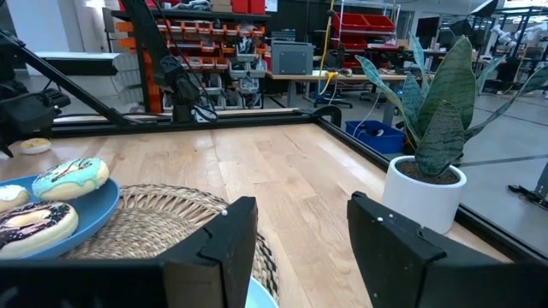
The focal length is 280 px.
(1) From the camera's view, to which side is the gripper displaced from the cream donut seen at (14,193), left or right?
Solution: Right
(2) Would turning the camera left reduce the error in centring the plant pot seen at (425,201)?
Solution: No
